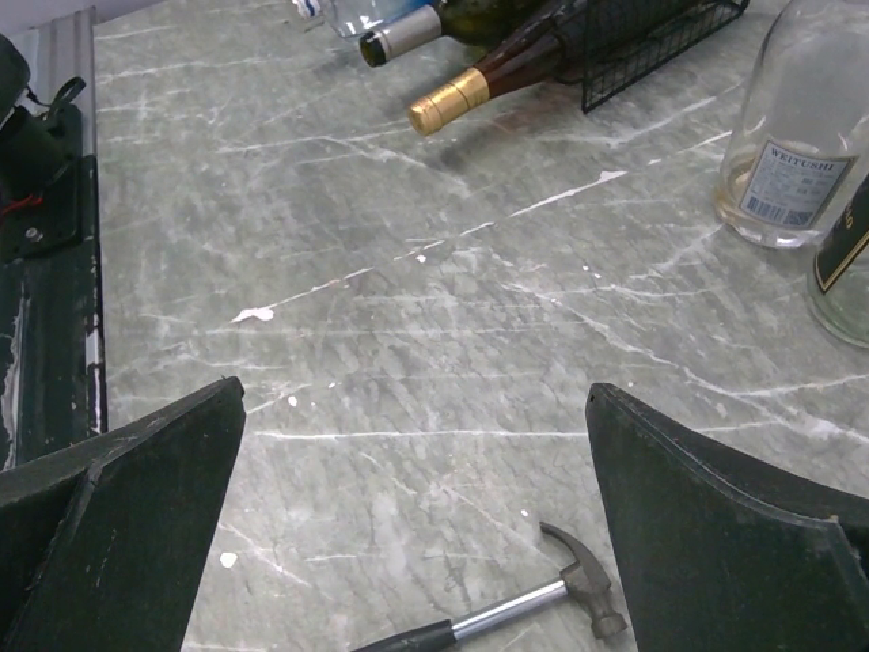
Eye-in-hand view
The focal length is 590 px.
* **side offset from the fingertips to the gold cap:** 25mm right.
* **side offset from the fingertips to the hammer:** 86mm right.
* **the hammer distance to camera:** 309mm.
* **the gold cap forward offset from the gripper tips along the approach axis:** 356mm.
